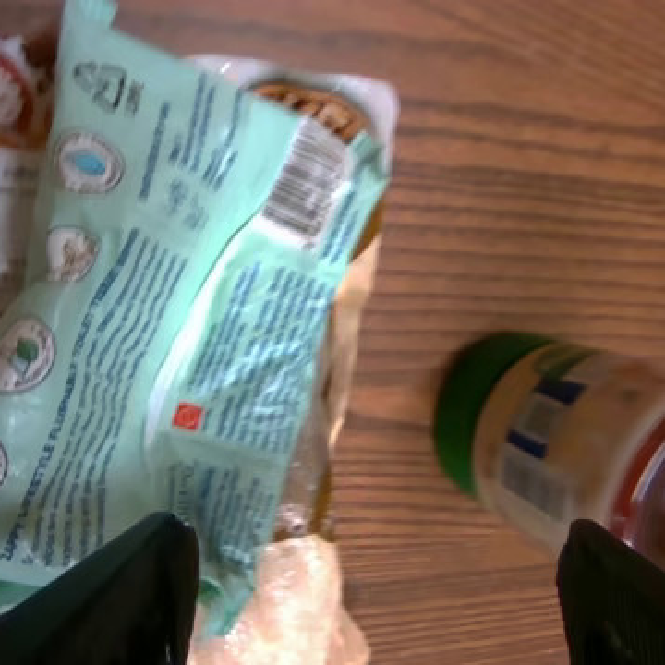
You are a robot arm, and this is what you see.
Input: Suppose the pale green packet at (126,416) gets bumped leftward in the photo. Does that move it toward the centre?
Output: no
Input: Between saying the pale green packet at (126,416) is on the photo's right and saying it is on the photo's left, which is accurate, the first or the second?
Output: the second
